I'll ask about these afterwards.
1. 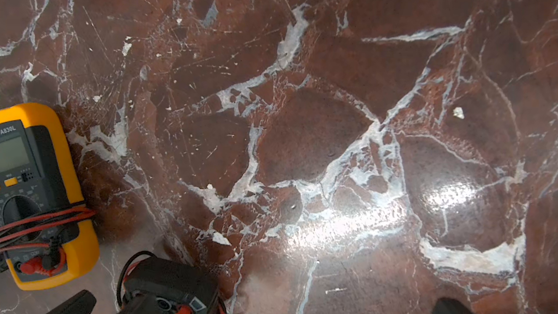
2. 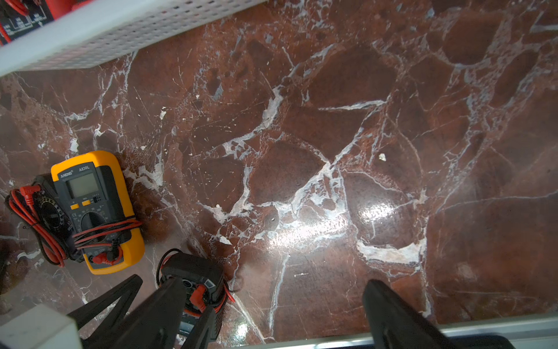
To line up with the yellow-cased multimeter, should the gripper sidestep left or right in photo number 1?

left

